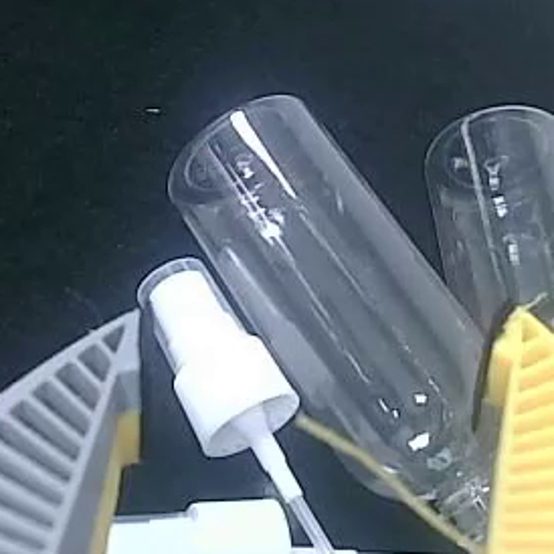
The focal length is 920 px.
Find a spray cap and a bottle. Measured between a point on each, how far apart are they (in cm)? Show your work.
Spray cap: at (235, 397), depth: about 18.6 cm
Bottle: at (375, 342), depth: about 19.4 cm
Offset in the image plane: about 3.1 cm
Depth offset = 19.4 - 18.6 = 0.8 cm
Straight-line distance = sqrt(offset in the image plane^2 + depth offset^2) = sqrt(3.1^2 + 0.8^2) = 3.2 cm
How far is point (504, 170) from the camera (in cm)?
24.7
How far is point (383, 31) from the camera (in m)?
0.317
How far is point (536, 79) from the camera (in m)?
0.332
